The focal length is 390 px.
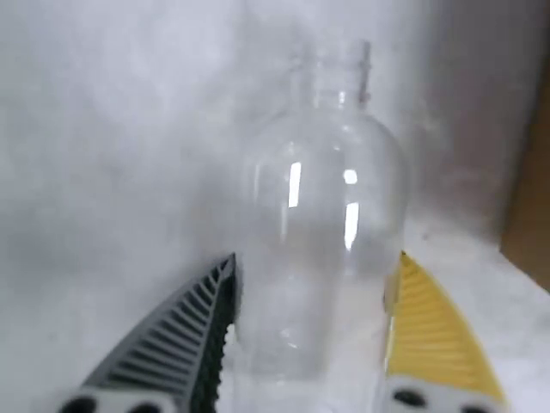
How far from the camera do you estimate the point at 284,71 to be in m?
0.113

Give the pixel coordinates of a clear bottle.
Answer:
(322, 216)

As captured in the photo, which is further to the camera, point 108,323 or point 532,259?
point 108,323

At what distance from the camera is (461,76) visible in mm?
112

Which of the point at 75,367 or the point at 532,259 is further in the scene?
the point at 75,367

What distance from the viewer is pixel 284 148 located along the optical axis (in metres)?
0.128

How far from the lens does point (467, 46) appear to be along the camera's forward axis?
110mm

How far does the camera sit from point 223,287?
13.0 centimetres

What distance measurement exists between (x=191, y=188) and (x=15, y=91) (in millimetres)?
60

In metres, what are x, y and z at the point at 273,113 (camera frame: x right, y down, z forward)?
(-0.002, -0.028, 0.118)

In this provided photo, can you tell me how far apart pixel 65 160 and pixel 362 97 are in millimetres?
94

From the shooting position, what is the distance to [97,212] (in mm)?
127

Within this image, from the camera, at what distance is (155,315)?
0.388 feet

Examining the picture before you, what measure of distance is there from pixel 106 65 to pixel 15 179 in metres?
0.048

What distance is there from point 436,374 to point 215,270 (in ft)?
0.253

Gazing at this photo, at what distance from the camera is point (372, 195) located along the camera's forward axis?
0.131m

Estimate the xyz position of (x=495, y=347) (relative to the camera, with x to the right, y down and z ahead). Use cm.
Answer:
(7.4, 4.8, 13.3)
